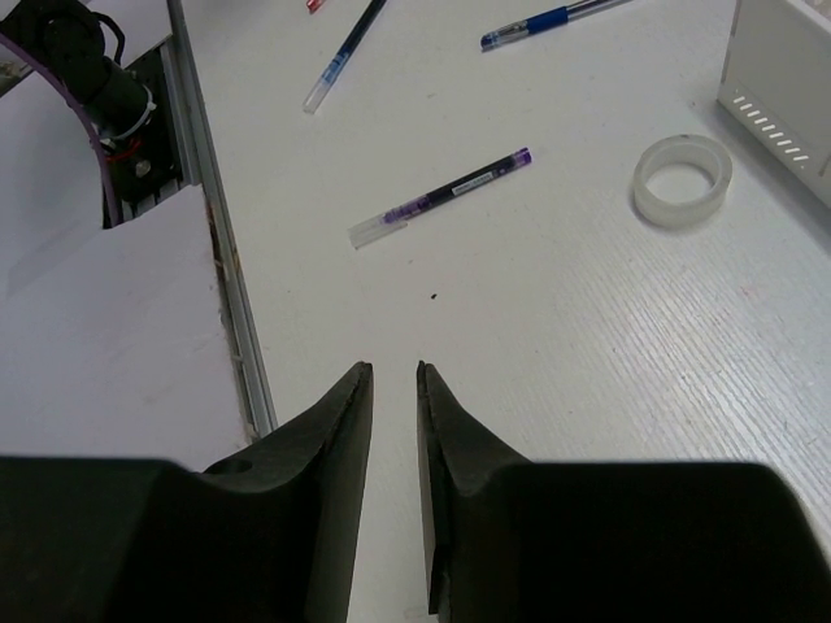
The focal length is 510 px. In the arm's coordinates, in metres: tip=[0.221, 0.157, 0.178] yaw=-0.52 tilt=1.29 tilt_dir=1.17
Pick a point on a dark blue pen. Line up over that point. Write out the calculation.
Dark blue pen: pixel (543, 25)
Where the gripper would land: (509, 448)
Gap right in the image ~ 0.047 m
Gap up in the image ~ 0.307 m
Image right, in the arm's axes = (cos(yaw), sin(yaw)) = (cos(-0.52), sin(-0.52)) = (0.868, -0.497)
Image up, in the arm's axes = (-sin(yaw), cos(yaw)) = (0.497, 0.868)
Move = gap right * image right + gap up * image up = 0.047 * (0.868, -0.497) + 0.307 * (0.497, 0.868) = (0.193, 0.243) m
New position = tip + move = (0.221, 0.157) + (0.193, 0.243) = (0.414, 0.400) m
Distance to move = sqrt(0.193**2 + 0.243**2) = 0.310 m
Lined up already (within 0.02 m)? 0.310 >= 0.02, so no
